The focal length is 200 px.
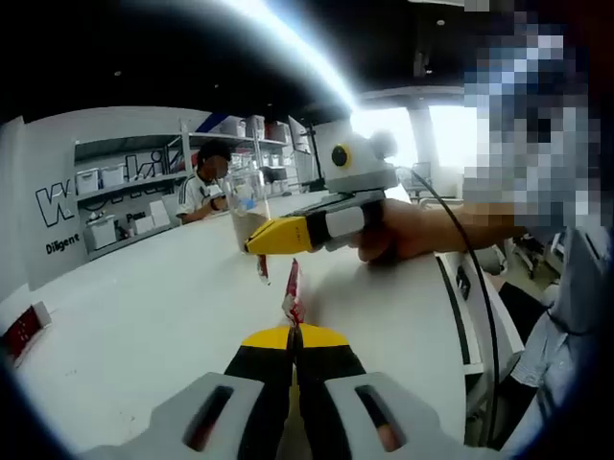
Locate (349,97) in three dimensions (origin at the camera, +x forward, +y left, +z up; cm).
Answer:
(376.2, -106.6, 304.0)

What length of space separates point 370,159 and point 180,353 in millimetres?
255

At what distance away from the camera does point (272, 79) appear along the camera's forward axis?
2.754 metres

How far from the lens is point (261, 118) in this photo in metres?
3.472

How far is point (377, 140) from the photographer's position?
189 millimetres

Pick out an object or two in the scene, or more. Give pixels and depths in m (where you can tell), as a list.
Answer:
- small red scrap [262,269]: 0.165 m
- white table [144,316]: 0.179 m
- person [205,184]: 1.310 m
- clear cup [247,203]

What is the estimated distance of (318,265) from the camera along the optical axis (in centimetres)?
27.1

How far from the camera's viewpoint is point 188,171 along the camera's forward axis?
6.908ft

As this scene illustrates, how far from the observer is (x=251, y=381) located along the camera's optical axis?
5.5 cm

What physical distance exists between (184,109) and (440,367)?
3804 mm

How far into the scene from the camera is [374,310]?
0.158 metres

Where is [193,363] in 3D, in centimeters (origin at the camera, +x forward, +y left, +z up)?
(11.7, 8.6, -10.4)

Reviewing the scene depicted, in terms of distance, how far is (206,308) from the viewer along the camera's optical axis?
200mm

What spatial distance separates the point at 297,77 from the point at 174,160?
2.516 metres

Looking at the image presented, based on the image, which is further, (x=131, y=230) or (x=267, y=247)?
(x=131, y=230)

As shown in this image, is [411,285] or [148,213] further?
[148,213]

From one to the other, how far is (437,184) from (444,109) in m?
1.882
